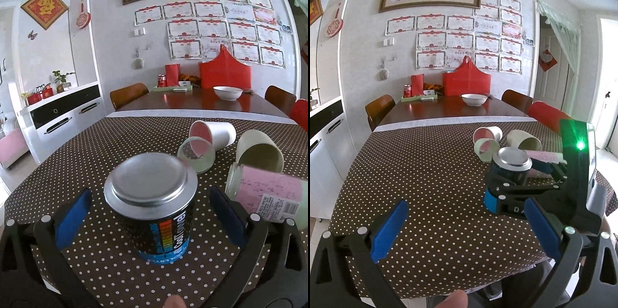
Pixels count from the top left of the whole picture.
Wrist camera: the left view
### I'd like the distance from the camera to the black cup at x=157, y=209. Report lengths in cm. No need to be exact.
approx. 7cm

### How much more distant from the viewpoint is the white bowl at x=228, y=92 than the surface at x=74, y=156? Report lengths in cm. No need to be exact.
approx. 27cm

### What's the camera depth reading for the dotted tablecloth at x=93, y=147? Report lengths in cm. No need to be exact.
approx. 37cm

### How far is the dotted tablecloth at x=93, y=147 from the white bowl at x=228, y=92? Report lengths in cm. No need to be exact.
approx. 65cm

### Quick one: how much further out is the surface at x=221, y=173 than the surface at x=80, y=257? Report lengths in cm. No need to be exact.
approx. 10cm

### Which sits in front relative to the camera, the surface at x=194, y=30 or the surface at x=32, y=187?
the surface at x=32, y=187

